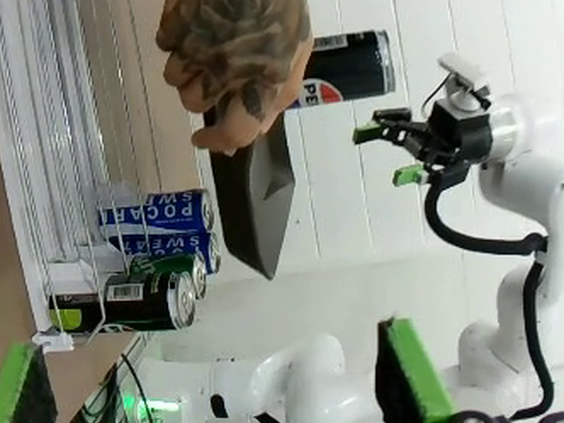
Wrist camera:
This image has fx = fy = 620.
camera-to-point at (x=12, y=293) distance (metres): 0.53
the point at (x=12, y=293) → the rack at (x=31, y=80) length (metres): 0.21
foreground pick, the rack at (x=31, y=80) vs the point at (x=490, y=160): rack at (x=31, y=80)
camera-to-point at (x=394, y=277) distance (metres): 2.14
the point at (x=490, y=160) → the point at (x=338, y=17) length (metres): 1.31
